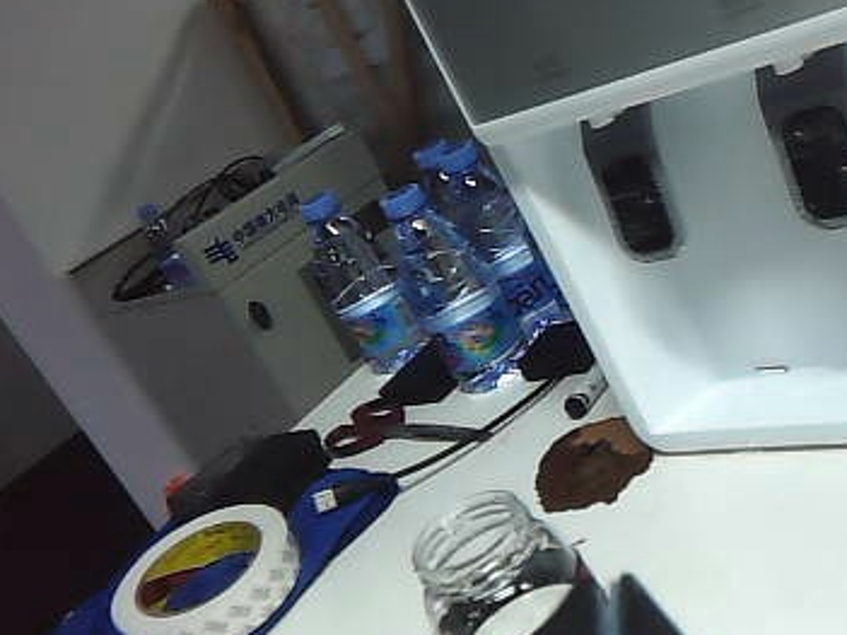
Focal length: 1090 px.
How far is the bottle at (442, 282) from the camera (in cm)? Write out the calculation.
Actual size ≈ 15.7 cm
Opposite edges: (386, 195), (501, 373)
Size in pixels = √((501 − 386)² + (373 − 195)²) = 212 px
Distance = focal length × actual size / size in pixels = 1090 × 15.7 / 212 = 80.7 cm
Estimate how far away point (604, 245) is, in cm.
60.3
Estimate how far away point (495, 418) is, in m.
0.786
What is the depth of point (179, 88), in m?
2.372
